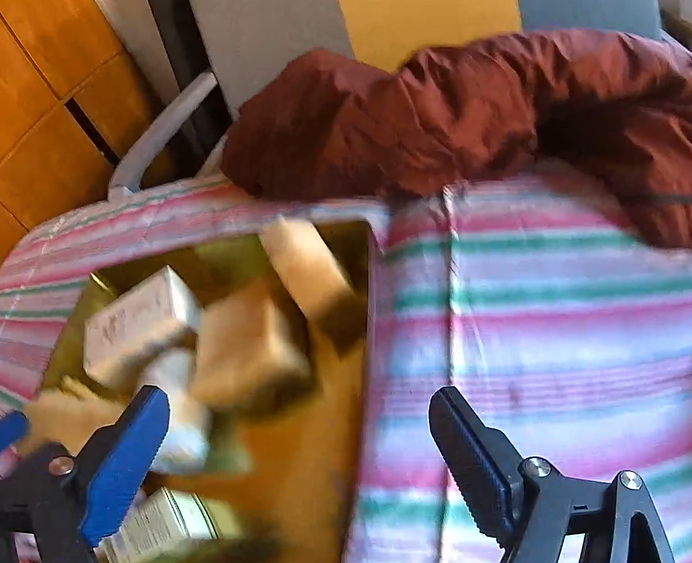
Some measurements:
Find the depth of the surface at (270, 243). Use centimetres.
20.2 centimetres.
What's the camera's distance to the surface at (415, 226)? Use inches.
11.0 inches.
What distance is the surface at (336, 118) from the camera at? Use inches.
9.4 inches.
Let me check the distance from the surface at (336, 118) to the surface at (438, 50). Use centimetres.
10.0 centimetres.
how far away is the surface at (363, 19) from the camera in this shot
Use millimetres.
630 millimetres.
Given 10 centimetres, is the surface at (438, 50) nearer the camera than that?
No.
